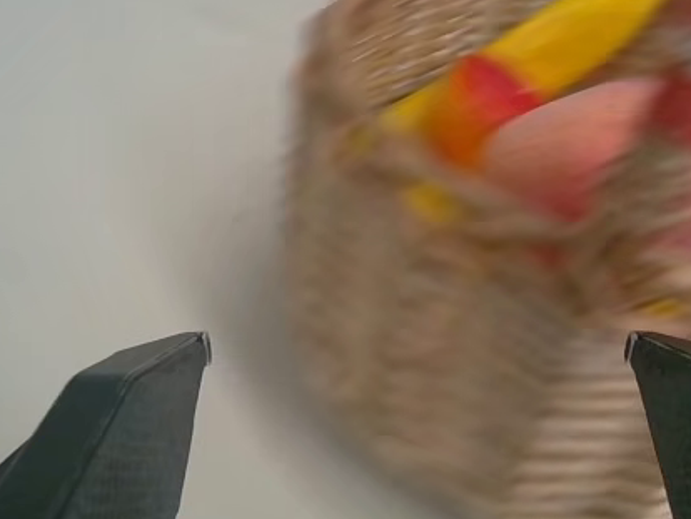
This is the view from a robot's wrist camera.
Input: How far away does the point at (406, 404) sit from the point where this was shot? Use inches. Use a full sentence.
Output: The image puts the point at (406, 404) at a depth of 7.2 in.
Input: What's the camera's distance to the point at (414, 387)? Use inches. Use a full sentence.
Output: Relative to the camera, the point at (414, 387) sits at a depth of 6.9 in.
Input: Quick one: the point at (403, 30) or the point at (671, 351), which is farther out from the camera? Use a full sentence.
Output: In terms of distance to the camera, between the point at (671, 351) and the point at (403, 30) the larger belongs to the point at (403, 30).
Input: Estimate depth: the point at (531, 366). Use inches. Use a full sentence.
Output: From the lens, the point at (531, 366) is about 5.5 in away.
